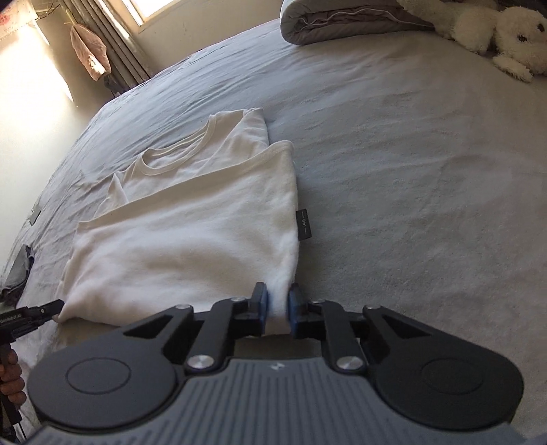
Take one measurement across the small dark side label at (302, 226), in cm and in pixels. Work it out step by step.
Physical size: about 2.1 cm
Opposite edges: (299, 209), (305, 239)
Apparent size = sqrt((305 - 299)^2 + (239 - 209)^2) = 31 px
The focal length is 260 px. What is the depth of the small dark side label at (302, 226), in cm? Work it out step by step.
Depth = focal length * physical size / apparent size = 260 * 2.1 / 31 = 17.6 cm
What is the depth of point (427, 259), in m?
0.145
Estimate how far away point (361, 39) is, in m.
0.409
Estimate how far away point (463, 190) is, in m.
0.160
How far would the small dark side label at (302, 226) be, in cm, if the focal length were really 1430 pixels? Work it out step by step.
Depth = focal length * physical size / apparent size = 1430 * 2.1 / 31 = 96.9 cm
